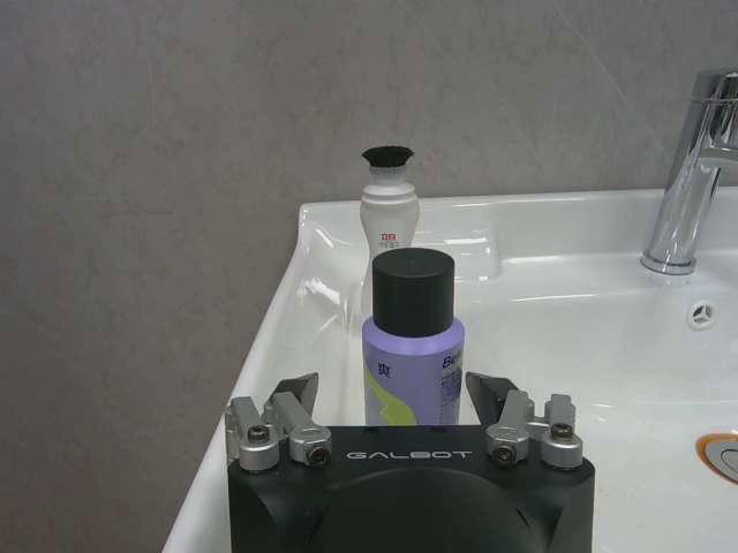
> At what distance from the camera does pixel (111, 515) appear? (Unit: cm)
approx. 71.8 centimetres
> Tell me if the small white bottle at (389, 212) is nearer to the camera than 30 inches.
yes
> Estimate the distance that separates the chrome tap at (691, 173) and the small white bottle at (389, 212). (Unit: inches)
approx. 12.6 inches
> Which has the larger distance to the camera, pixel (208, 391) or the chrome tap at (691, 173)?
pixel (208, 391)
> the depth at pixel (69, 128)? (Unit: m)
approx. 0.488 metres
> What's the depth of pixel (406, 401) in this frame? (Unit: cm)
approx. 18.8 centimetres
